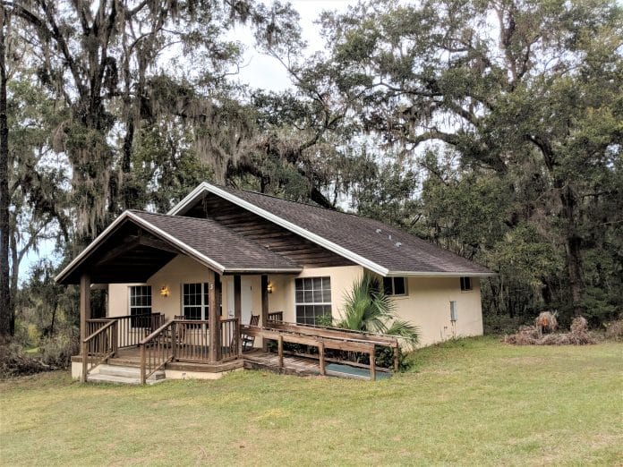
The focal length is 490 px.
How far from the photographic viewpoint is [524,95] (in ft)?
53.8

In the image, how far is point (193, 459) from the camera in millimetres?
5324

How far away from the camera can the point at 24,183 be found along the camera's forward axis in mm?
21000

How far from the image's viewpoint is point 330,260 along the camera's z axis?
1226 centimetres

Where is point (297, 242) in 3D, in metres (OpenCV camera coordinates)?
(-0.36, 0.25, 12.93)

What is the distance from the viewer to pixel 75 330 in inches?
639

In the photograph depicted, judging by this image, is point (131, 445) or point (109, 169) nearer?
point (131, 445)

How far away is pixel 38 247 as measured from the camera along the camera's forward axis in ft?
88.0

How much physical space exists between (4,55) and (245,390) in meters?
14.7

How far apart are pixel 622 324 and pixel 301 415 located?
1232cm

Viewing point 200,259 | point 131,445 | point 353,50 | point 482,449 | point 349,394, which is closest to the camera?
point 482,449

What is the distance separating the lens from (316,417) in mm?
6762

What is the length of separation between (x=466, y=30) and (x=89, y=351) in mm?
18073

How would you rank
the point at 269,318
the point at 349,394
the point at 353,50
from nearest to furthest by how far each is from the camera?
the point at 349,394 < the point at 269,318 < the point at 353,50

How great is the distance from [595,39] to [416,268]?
10.5 meters

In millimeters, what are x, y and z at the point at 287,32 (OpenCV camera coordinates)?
(-1089, -9222, 22594)

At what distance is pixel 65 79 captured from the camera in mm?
18328

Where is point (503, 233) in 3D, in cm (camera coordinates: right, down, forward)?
(714, 2, 1831)

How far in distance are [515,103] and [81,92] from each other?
15349mm

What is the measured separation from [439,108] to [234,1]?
9.55m

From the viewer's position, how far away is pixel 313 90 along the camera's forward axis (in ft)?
79.5

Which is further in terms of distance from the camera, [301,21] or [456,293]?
[301,21]

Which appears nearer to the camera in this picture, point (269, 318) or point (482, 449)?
point (482, 449)
